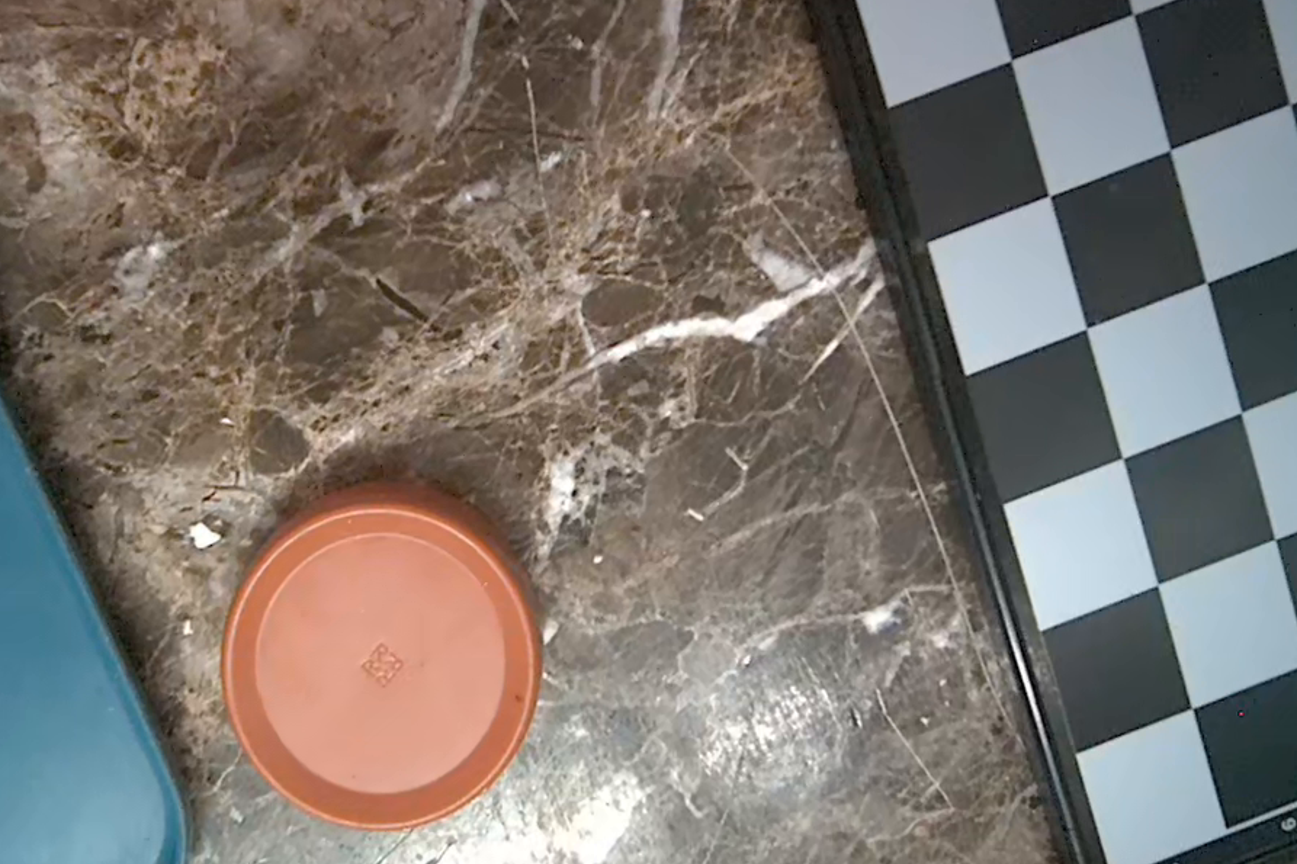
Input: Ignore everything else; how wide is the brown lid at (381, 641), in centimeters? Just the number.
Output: 7.9
